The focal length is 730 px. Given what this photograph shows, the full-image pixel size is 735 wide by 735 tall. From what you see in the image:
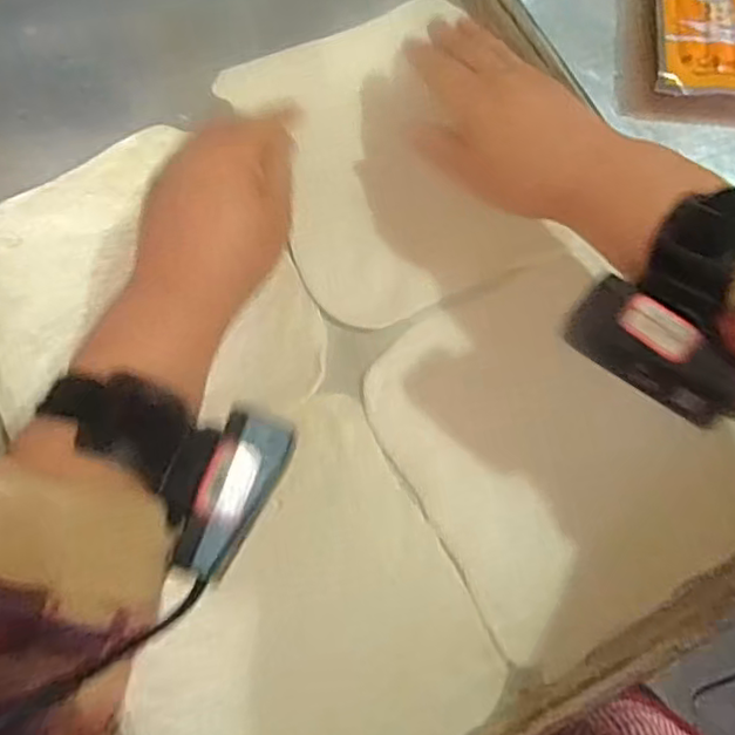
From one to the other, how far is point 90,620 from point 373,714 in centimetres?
19.9

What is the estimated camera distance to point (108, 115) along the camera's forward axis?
0.467 m

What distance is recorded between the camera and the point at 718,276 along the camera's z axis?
0.300 m

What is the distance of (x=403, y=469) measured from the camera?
0.432 metres

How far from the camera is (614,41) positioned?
1.609ft

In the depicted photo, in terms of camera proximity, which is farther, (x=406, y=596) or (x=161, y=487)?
(x=406, y=596)

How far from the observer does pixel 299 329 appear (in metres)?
0.437

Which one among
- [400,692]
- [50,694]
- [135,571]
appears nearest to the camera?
[50,694]

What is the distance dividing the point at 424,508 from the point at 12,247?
0.296 meters

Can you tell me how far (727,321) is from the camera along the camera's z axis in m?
0.298

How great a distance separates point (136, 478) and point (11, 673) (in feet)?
0.243

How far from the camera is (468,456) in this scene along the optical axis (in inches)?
16.92

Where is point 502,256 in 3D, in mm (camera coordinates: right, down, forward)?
(81, -69, 434)

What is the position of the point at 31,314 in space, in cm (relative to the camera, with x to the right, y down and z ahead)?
(-20.4, -3.5, 44.6)

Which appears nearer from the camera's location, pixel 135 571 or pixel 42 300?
pixel 135 571

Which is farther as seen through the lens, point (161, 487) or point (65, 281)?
point (65, 281)

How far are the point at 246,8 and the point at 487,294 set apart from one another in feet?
0.841

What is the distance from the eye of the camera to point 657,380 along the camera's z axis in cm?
30.6

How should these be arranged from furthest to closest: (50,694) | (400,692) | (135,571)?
(400,692) > (135,571) > (50,694)

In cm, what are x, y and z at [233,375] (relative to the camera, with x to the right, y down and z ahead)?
(-7.6, 0.1, 42.7)

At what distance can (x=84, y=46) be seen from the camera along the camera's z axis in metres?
0.463

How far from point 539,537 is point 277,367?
0.172m

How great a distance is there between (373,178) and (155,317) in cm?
18.5
